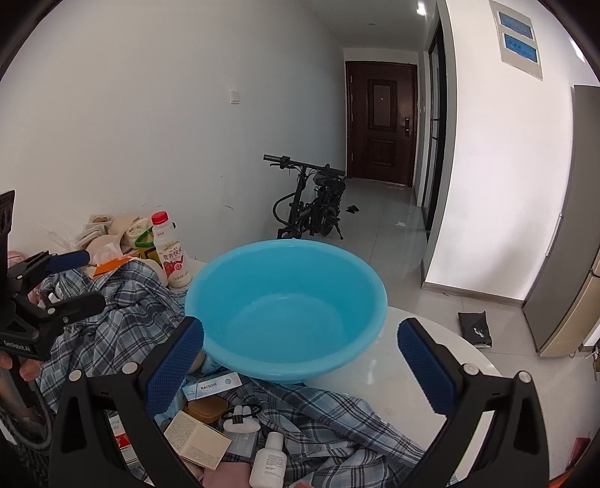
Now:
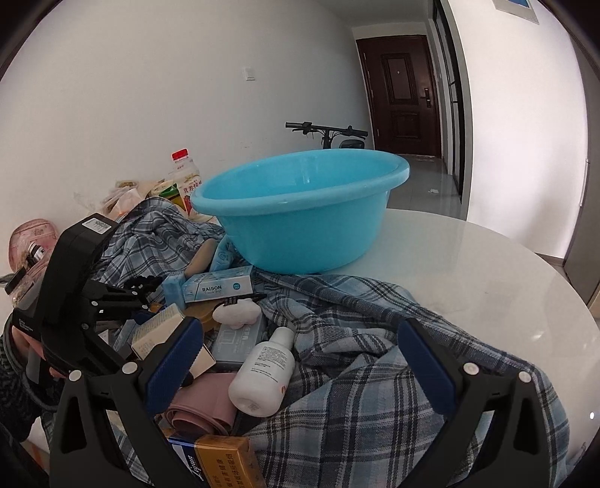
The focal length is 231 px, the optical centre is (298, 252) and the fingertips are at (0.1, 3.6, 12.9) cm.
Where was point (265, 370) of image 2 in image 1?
[273, 472]
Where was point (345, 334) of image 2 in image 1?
[322, 449]
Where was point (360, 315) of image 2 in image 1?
[331, 429]
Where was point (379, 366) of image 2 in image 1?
[343, 467]
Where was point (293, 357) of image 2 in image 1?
[286, 455]
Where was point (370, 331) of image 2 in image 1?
[338, 445]
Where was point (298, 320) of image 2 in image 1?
[288, 431]
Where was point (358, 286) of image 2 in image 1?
[330, 403]
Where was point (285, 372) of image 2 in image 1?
[283, 468]
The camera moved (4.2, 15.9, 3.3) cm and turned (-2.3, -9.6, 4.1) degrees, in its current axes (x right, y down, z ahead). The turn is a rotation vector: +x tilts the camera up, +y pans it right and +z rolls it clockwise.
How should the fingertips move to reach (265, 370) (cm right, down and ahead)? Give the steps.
Same point in image 1: (273, 472)
Lens distortion: too large to triangulate
Depth by eye ~ 14.7 cm
Right of the camera ~ -2.3 cm
Down from the camera ~ 8.4 cm
From the fingertips = (right, down, depth) - fingertips = (-2.3, 8.4, 14.7) - (0.1, 3.6, 12.9) = (-2.4, 4.8, 1.8) cm
Between the fingers? no
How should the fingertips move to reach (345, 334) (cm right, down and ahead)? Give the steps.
Same point in image 1: (322, 449)
Lens distortion: too large to triangulate
Depth by eye ~ 16.3 cm
Right of the camera ~ 3.6 cm
Down from the camera ~ 6.2 cm
From the fingertips = (right, down, depth) - fingertips = (3.6, 6.2, 16.3) - (0.1, 3.6, 12.9) = (3.5, 2.6, 3.4) cm
Between the fingers? no
